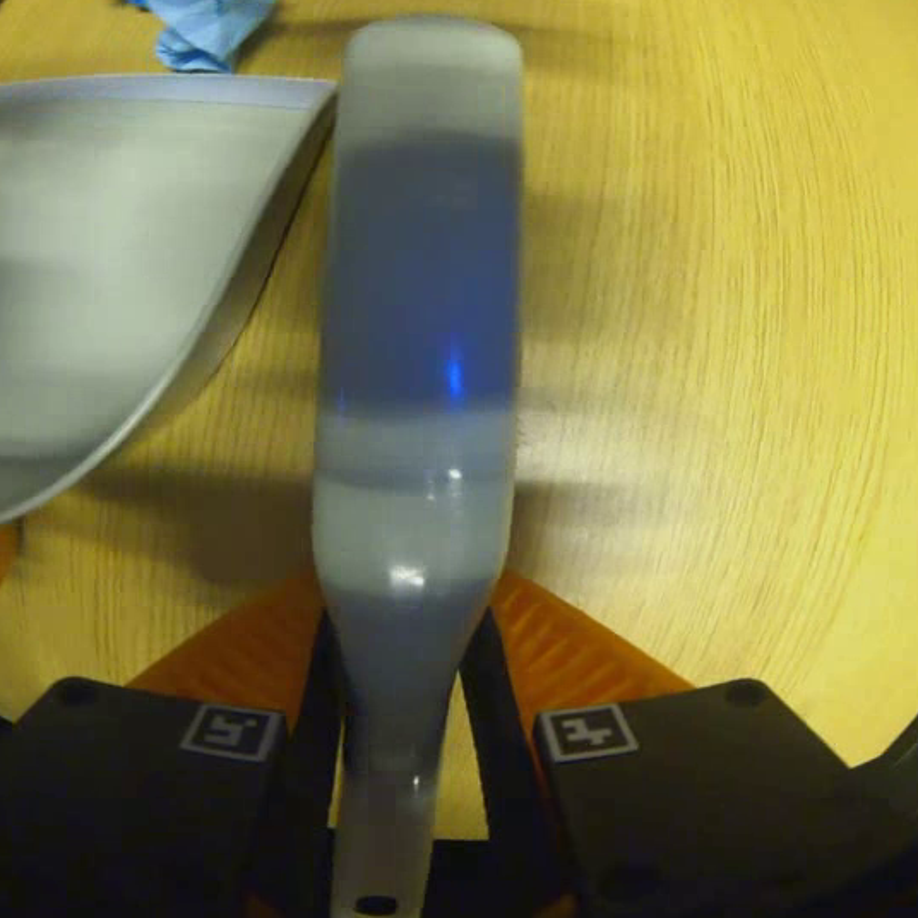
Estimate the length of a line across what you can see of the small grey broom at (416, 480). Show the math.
Physical size ≈ 3.1 cm
Edges: (315, 476), (513, 484)
Size in the image = sqrt((513 - 315)^2 + (484 - 476)^2) = 198 px
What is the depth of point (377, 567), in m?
0.084
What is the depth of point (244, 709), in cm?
7.2
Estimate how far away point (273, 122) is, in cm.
16.4
